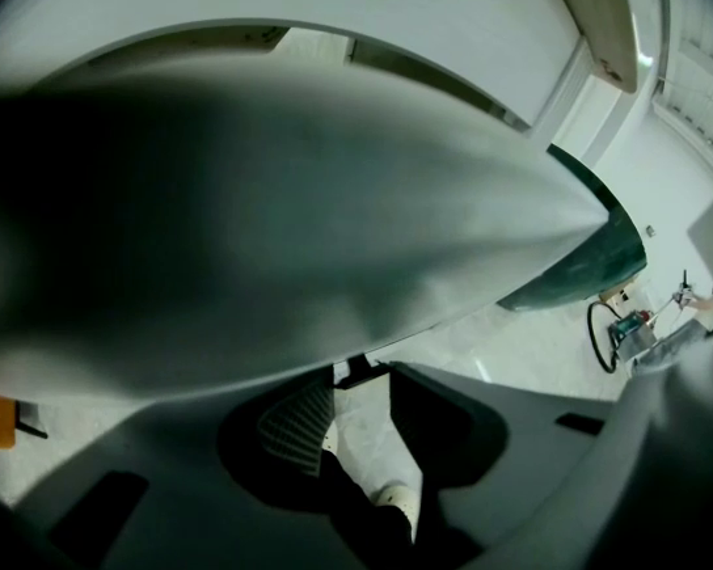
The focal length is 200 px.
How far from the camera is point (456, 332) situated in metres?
0.72

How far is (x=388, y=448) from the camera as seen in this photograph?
47.7 cm

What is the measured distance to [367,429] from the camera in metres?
0.50

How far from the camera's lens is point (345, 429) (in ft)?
1.62

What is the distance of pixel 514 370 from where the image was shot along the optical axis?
0.66m

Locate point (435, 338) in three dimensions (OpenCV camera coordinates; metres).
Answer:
(0.289, 0.202, 0.689)

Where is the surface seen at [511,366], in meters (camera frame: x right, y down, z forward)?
(0.642, 0.356, 0.672)

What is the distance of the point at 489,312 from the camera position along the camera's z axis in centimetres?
80.3

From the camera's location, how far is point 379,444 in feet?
1.58

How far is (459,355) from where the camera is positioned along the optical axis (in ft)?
2.19

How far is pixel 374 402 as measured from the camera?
54.4 centimetres
